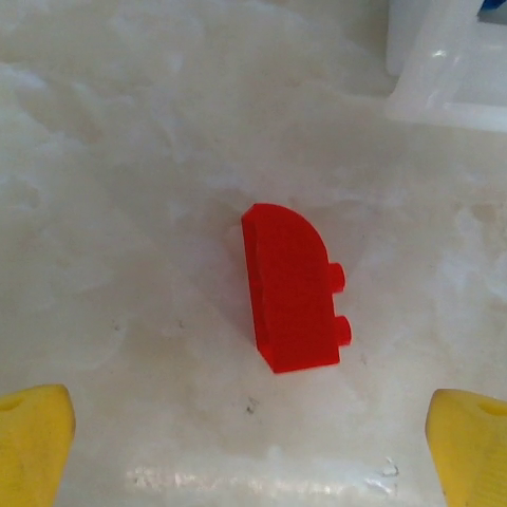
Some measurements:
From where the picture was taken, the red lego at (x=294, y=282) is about 115 mm away.
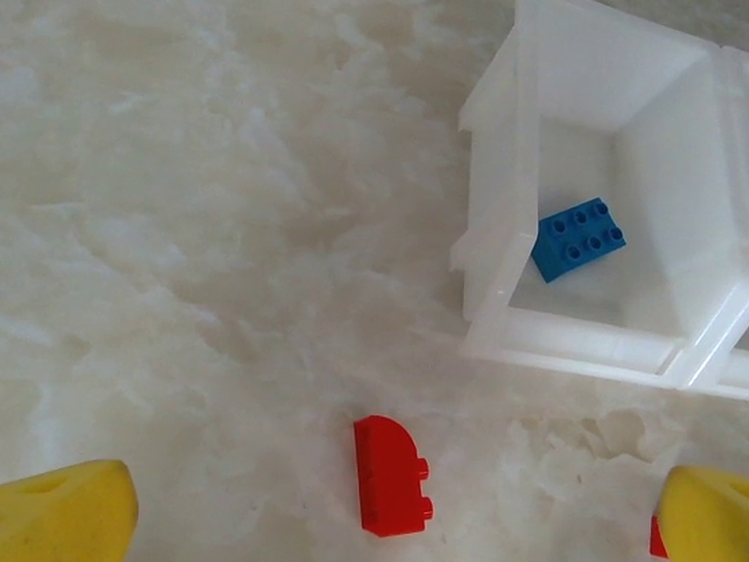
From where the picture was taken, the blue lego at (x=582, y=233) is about 291 mm away.
